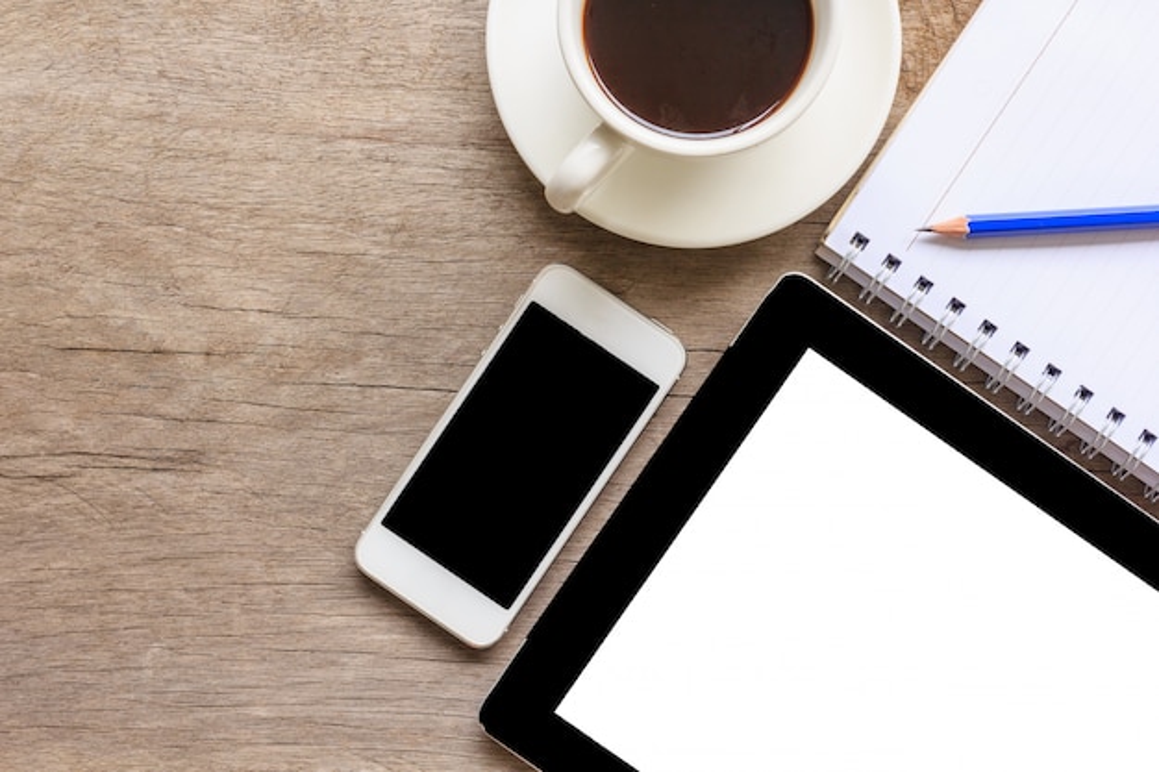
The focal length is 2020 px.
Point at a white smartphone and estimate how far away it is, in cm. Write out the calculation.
Location: (519, 454)
Endpoints: (415, 606), (623, 302)
Span in the image = √((623 - 415)² + (606 - 302)²) = 368 px
Actual span ≈ 12.8 cm
Depth = focal length · actual span / span in the image = 2020 · 12.8 / 368 = 70.3 cm
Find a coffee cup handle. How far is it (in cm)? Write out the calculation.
Location: (585, 169)
Endpoints: (552, 208), (617, 134)
Span in the image = √((617 - 552)² + (208 - 134)²) = 98 px
Actual span ≈ 3.1 cm
Depth = focal length · actual span / span in the image = 2020 · 3.1 / 98 = 63.9 cm
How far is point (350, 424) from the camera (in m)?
0.715
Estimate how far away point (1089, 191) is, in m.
0.693
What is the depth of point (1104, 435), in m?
0.692
